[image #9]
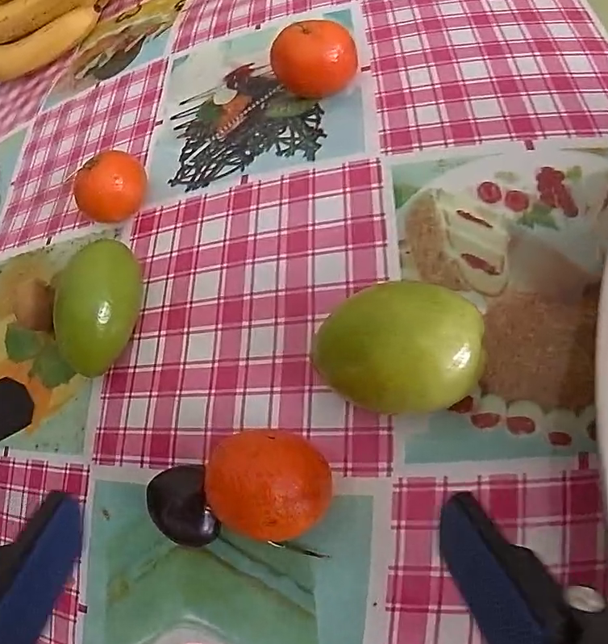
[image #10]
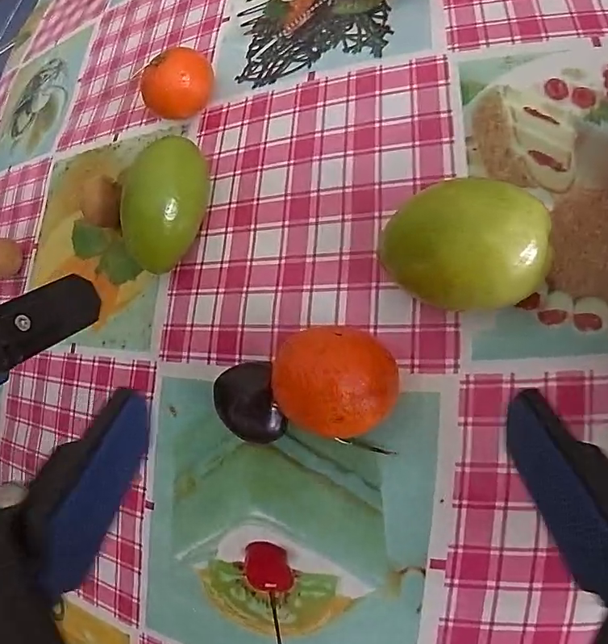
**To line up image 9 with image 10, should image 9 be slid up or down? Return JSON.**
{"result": "up"}

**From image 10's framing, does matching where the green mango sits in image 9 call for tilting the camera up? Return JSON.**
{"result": "yes"}

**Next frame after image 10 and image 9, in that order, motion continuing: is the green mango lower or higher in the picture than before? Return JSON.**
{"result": "lower"}

